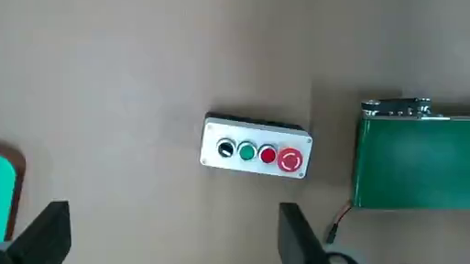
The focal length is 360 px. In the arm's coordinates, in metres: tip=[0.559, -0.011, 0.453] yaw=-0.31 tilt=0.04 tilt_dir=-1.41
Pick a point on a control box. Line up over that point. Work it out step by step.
Control box: at (257, 147)
Spot straight below the gripper: (190, 78)
Gap right in the image ≈ 0.105 m
Gap up in the image ≈ -0.100 m
Image right, in the arm's axes = (cos(yaw), sin(yaw)) = (cos(-0.31), sin(-0.31)) = (0.952, -0.305)
Image up, in the arm's axes = (-sin(yaw), cos(yaw)) = (0.305, 0.952)
Move = gap right × image right + gap up × image up = 0.105 × (0.952, -0.305) + (-0.100) × (0.305, 0.952) = (0.069, -0.127) m
Goal = tip + move = (0.559, -0.011) + (0.069, -0.127) = (0.628, -0.138) m
Distance to move = √(0.069² + (-0.127)²) = 0.145 m
Lined up already (within 0.02 m)? 0.145 ≥ 0.02, so no
